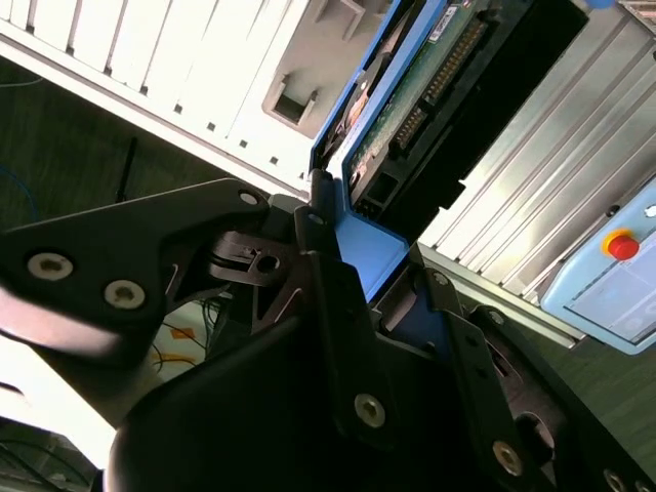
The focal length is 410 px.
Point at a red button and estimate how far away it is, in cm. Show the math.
Location: (622, 248)
Opposite edges: (613, 237), (632, 256)
Apparent span = √((632 - 613)² + (256 - 237)²) = 27 px
Actual span ≈ 3.0 cm
Depth = focal length × actual span / apparent span = 410 × 3.0 / 27 = 45.6 cm
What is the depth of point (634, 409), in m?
1.961
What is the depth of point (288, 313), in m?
0.097
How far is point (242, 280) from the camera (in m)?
0.110
